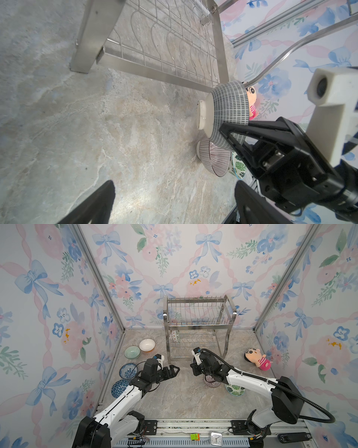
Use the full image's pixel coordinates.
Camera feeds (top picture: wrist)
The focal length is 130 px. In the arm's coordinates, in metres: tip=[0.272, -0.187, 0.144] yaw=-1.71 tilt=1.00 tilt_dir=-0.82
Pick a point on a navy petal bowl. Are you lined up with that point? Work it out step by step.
Navy petal bowl: pixel (228, 104)
Spot straight below the gripper: (111, 168)
Error right in the picture ≈ 0.098 m
Error up in the picture ≈ 0.081 m
Picture right, in the arm's axes = (cos(yaw), sin(yaw)) = (cos(-1.71), sin(-1.71)) = (-0.139, -0.990)
Picture up, in the arm's axes = (-sin(yaw), cos(yaw)) = (0.990, -0.139)
Move = error right · picture right + error up · picture up = 0.098 · (-0.139, -0.990) + 0.081 · (0.990, -0.139) = (0.067, -0.108) m
Goal = tip + move = (0.272, -0.187) + (0.067, -0.108) = (0.339, -0.295) m
Length of the move = √(0.067² + (-0.108)²) = 0.127 m
Lined up (within 0.02 m)? 0.127 ≥ 0.02, so no
